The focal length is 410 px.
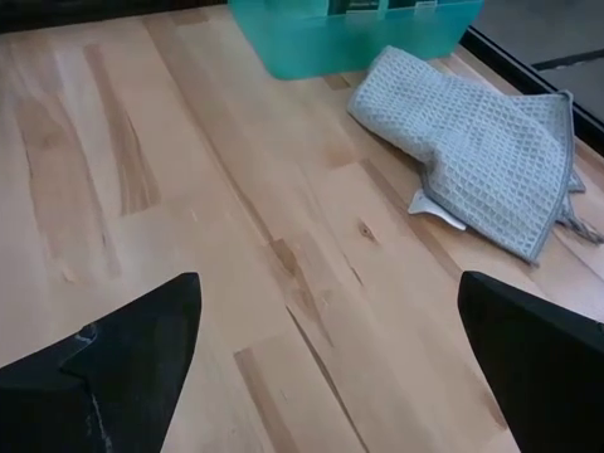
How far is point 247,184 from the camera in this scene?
332 millimetres

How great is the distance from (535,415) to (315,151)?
1.005 ft

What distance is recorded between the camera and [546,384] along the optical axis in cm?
7.5

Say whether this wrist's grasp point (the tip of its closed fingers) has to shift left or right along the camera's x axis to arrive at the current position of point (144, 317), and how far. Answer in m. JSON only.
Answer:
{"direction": "left", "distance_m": 0.041}

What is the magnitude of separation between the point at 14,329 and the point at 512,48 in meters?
2.81

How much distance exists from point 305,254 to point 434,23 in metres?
0.32

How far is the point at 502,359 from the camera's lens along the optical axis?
8.8 centimetres

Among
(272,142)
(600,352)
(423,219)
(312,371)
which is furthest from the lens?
(272,142)

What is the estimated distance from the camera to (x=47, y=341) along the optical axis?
0.788 feet

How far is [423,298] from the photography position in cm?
28.6

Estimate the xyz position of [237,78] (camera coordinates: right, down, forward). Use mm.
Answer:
(-67, -152, 418)

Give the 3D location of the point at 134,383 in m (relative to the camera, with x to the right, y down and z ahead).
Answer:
(-0.029, 0.027, 0.071)

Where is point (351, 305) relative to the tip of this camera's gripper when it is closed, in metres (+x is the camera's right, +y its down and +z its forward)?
(0.023, 0.035, 0.168)

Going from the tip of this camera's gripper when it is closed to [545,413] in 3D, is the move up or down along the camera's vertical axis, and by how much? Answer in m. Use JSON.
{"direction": "down", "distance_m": 0.017}

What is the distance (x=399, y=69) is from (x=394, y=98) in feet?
0.14

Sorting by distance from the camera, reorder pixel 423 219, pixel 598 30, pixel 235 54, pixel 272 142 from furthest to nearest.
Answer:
pixel 598 30, pixel 235 54, pixel 272 142, pixel 423 219

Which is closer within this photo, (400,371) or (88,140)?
(400,371)

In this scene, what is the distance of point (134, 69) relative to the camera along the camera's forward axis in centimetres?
40.9

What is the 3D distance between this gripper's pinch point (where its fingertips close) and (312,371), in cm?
15.5

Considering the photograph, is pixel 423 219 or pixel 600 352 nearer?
pixel 600 352

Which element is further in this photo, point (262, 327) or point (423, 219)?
point (423, 219)

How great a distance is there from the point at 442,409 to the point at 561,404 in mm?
191

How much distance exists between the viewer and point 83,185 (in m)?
0.31

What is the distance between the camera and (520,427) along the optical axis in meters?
0.08

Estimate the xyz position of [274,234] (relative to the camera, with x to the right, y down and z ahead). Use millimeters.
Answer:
(-20, 6, 305)

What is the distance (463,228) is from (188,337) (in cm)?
26.8

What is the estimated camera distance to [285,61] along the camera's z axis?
0.41 m
